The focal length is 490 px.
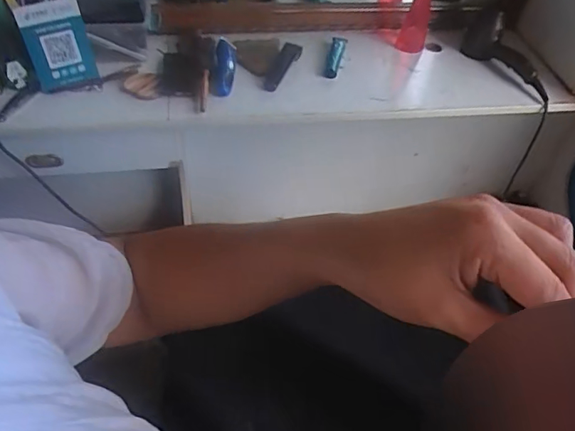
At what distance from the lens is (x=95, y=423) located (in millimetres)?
254

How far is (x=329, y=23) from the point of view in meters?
1.229

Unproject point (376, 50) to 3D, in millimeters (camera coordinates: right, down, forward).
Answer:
(218, -402, 1200)

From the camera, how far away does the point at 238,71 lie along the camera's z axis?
41.96 inches

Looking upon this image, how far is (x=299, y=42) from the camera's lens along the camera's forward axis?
3.872 ft

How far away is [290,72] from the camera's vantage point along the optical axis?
1093mm

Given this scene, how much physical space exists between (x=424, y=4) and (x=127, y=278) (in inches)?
42.51

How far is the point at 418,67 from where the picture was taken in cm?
115.9

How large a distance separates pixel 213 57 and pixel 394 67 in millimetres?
428

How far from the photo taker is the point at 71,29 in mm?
979

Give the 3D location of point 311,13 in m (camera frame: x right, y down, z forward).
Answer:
(0.060, -0.512, 1.245)

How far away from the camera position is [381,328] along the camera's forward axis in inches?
25.54

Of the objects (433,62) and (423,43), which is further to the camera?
(423,43)

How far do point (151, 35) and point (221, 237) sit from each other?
3.020 ft

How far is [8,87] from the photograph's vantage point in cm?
100.3

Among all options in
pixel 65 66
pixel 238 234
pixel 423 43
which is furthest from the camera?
pixel 423 43

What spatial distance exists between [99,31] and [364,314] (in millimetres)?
823

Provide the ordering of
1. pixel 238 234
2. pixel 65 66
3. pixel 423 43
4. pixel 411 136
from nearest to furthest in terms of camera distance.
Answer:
1. pixel 238 234
2. pixel 65 66
3. pixel 411 136
4. pixel 423 43

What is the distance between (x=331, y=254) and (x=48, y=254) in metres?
0.182

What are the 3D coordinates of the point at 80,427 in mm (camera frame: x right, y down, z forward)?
(-103, 105, 244)

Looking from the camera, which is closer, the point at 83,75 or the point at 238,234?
the point at 238,234

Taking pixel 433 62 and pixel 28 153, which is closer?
pixel 28 153

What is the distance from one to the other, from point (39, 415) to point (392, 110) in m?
0.962
